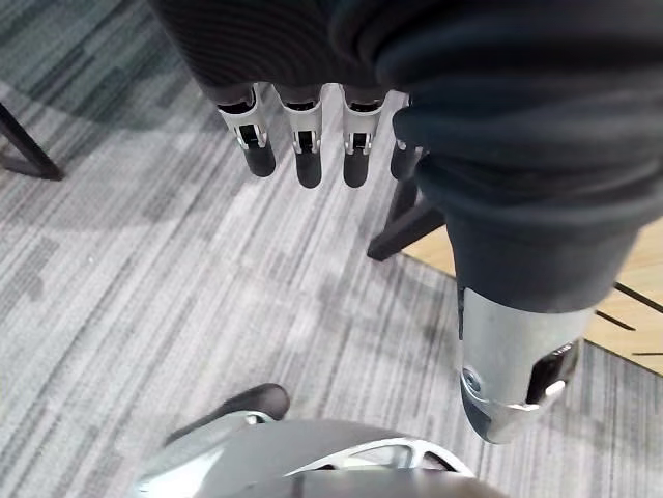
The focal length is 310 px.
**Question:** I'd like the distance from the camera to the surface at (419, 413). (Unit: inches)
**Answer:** 22.6 inches

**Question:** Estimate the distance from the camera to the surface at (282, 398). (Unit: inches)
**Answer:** 20.1 inches

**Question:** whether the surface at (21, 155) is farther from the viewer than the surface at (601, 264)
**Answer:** Yes

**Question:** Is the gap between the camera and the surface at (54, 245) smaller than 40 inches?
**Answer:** Yes

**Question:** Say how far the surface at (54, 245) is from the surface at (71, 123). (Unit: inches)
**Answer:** 9.1 inches

